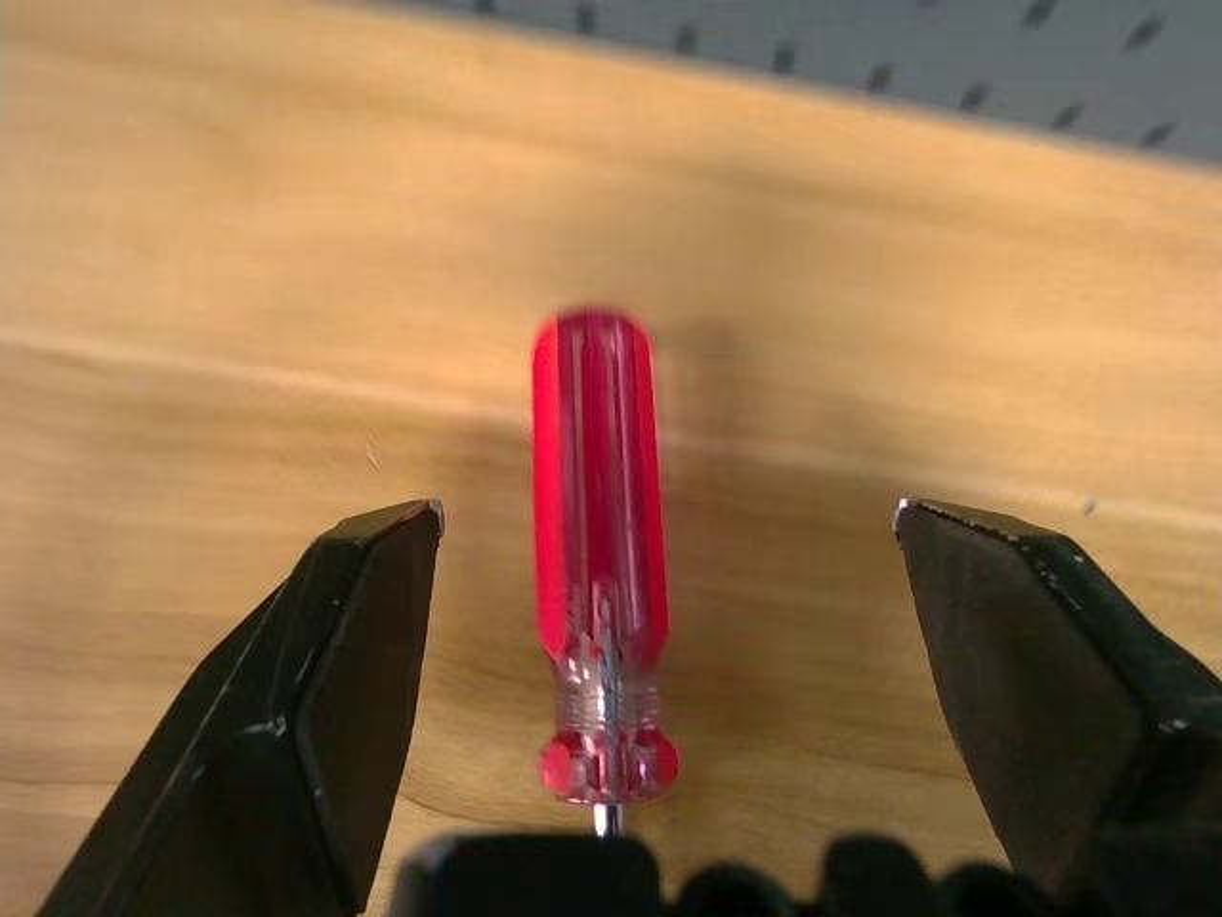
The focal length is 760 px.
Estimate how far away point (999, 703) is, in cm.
7.9
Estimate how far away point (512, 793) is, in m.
0.116
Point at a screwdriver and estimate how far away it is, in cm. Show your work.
Position in the image: (608, 755)
Edges: (538, 574), (664, 571)
Span in the image = sqrt((664 - 538)^2 + (574 - 571)^2) = 126 px
Actual span ≈ 1.9 cm
Depth = focal length * actual span / span in the image = 760 * 1.9 / 126 = 11.5 cm
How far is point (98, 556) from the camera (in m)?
0.122
